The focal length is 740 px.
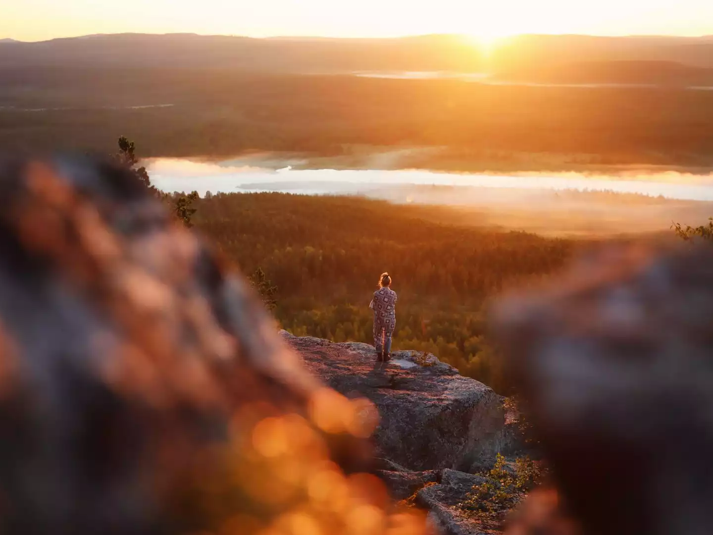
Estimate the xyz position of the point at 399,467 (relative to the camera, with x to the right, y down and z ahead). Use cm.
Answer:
(76, 351, 1290)

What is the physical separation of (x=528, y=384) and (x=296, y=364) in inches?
27.1

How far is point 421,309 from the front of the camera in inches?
2428

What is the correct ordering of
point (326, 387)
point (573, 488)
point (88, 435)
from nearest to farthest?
point (88, 435)
point (573, 488)
point (326, 387)

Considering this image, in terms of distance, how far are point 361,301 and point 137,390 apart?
64.1 m

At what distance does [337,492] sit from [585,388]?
499 millimetres

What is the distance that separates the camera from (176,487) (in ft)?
3.60

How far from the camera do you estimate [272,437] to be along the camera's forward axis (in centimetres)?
133

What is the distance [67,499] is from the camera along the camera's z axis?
39.0 inches

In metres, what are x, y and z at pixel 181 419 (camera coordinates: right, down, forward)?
(-0.28, 0.24, 1.17)

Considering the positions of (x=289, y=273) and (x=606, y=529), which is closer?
(x=606, y=529)

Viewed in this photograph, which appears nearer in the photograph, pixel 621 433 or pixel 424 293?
pixel 621 433

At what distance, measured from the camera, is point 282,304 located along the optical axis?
5982cm

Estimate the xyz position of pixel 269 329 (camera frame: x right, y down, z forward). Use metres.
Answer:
(-0.21, 0.15, 1.77)

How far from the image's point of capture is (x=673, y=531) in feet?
3.42

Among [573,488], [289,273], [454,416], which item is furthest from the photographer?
[289,273]

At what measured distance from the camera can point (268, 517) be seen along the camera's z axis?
45.3 inches

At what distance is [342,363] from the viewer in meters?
17.0

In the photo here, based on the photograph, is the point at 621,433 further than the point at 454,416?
No

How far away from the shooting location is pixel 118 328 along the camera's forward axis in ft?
3.88

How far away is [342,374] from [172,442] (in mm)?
14873

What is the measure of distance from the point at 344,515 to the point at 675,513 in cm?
58

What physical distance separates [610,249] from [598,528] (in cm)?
52
